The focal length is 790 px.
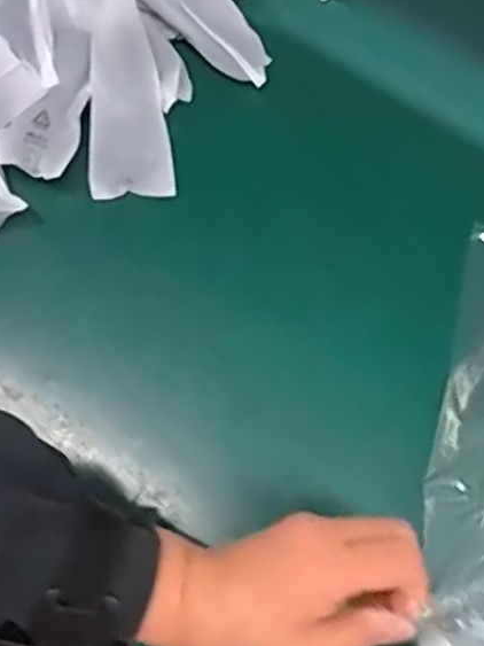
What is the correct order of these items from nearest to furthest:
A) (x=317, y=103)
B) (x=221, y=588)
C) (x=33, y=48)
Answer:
1. (x=221, y=588)
2. (x=33, y=48)
3. (x=317, y=103)

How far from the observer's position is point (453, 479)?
0.496 m

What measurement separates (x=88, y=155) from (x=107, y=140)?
0.056 ft

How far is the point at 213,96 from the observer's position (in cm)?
59.9

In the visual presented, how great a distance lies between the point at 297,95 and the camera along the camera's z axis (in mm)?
611

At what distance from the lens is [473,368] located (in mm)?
535

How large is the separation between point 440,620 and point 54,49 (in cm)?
43.9

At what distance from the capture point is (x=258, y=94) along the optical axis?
601 millimetres

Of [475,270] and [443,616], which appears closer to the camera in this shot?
[443,616]

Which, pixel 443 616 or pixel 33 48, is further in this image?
pixel 33 48

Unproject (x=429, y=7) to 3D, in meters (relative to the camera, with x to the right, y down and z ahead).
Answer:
(0.155, -0.261, 0.643)

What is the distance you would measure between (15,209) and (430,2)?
37.7cm

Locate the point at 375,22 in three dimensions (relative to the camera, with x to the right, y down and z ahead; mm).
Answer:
(109, -246, 636)

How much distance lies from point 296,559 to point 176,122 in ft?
1.134

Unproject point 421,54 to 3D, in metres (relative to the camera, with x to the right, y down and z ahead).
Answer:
(0.147, -0.220, 0.640)

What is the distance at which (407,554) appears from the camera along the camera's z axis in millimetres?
373

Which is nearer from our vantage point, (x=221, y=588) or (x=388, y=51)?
(x=221, y=588)

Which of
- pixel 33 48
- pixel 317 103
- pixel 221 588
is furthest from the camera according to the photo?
pixel 317 103

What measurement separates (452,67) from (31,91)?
0.341m

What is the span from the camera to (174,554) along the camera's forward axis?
15.32 inches

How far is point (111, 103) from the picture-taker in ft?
1.826

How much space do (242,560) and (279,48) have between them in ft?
1.319

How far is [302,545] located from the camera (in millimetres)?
375
